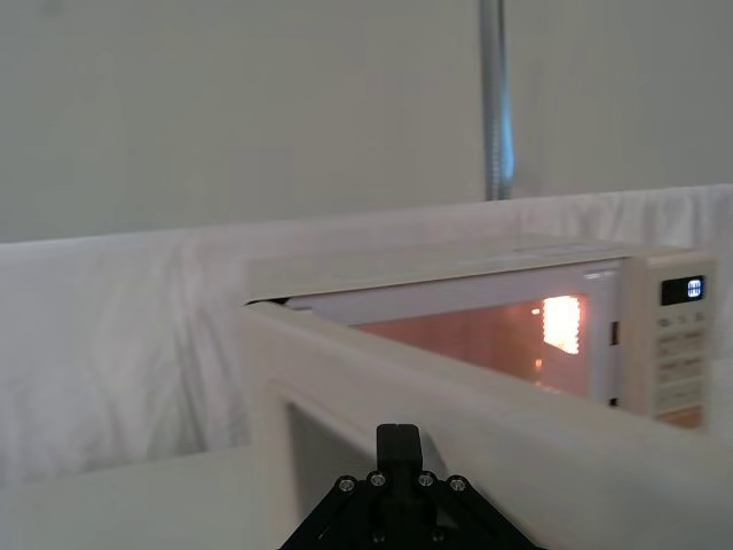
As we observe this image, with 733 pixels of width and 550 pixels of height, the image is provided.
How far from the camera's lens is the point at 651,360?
42.0 centimetres

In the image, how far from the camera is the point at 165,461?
0.61m

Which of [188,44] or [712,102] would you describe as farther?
[712,102]

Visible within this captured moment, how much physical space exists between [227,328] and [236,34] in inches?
22.04

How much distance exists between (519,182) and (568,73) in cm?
26.1

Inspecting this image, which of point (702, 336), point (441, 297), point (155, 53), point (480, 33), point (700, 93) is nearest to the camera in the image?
point (441, 297)

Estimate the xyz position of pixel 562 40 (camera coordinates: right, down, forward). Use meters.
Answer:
(0.425, -0.519, 0.992)

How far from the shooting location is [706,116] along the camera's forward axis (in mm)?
1088

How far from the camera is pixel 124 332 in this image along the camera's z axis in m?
0.65

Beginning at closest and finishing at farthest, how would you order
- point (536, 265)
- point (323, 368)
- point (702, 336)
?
point (323, 368) < point (536, 265) < point (702, 336)

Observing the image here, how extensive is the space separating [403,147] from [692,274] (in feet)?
2.11

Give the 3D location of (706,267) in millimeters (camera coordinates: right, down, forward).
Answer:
(320, -8, 428)

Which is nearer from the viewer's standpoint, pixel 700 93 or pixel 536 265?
pixel 536 265

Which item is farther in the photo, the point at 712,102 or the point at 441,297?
the point at 712,102

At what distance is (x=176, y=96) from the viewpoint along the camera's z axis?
0.84 m

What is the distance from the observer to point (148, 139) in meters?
0.84

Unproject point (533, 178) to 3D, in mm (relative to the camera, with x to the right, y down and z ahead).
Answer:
(374, -225, 1038)

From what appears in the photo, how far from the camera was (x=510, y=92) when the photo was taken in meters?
0.99

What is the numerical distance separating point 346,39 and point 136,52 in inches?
15.35

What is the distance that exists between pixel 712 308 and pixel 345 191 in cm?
67.0

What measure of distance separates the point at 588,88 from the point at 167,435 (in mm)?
1096

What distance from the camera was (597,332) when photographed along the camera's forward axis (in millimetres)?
403

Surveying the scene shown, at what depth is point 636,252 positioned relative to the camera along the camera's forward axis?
0.44 metres
